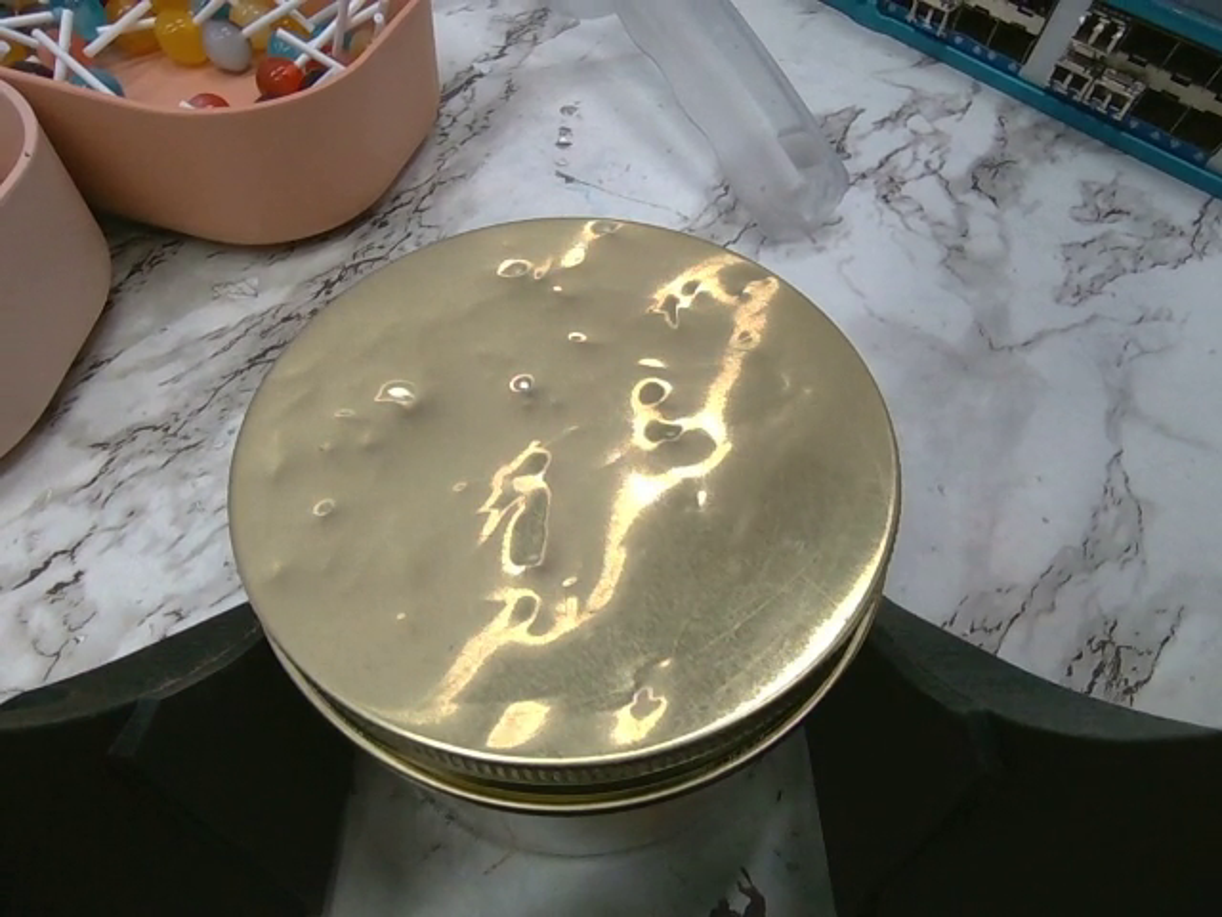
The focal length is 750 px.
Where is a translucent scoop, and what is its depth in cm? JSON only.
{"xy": [783, 167], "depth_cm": 20.5}
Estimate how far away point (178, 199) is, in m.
0.182
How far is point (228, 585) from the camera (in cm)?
15.1
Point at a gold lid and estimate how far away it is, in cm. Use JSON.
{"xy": [566, 482], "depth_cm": 9.0}
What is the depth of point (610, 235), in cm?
11.4
